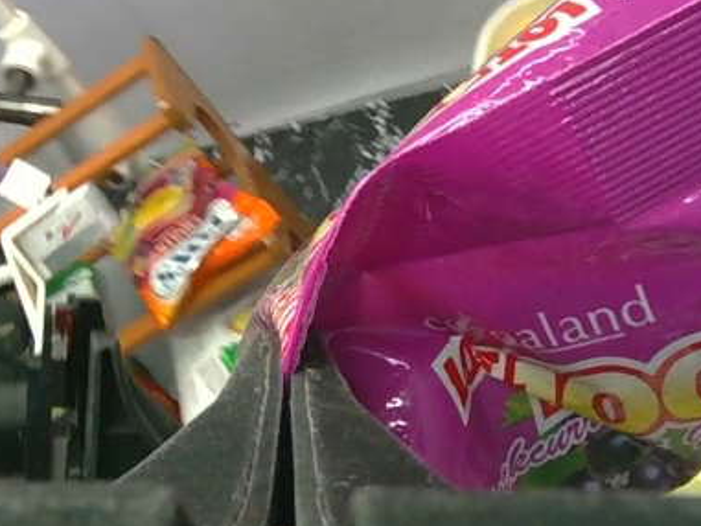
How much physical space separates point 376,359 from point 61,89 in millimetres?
684

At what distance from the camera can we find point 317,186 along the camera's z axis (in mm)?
901

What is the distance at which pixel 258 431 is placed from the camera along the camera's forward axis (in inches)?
3.79

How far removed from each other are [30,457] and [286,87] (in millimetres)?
707

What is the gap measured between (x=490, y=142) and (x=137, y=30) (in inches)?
34.31

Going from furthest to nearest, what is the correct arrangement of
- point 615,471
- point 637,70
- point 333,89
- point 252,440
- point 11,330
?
point 333,89 → point 11,330 → point 615,471 → point 637,70 → point 252,440

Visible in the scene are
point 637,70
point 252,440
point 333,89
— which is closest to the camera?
point 252,440

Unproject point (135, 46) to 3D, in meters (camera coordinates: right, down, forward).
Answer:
(-0.257, -0.258, 0.929)

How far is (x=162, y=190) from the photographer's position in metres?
0.701

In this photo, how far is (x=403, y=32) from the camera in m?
0.878

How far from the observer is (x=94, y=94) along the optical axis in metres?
0.636

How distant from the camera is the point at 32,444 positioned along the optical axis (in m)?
0.323

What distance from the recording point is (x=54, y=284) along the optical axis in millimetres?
331

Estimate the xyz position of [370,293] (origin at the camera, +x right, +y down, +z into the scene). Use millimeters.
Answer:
(3, 5, 136)

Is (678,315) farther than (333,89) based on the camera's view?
No

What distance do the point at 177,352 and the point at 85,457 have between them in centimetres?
39.7

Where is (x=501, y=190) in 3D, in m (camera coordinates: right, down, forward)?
(0.023, -0.011, 0.122)

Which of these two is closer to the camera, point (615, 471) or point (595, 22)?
point (595, 22)

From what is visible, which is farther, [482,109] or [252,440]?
[482,109]

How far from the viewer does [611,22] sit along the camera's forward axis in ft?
0.399

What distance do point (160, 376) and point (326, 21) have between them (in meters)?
0.423

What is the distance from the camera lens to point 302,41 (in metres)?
0.902
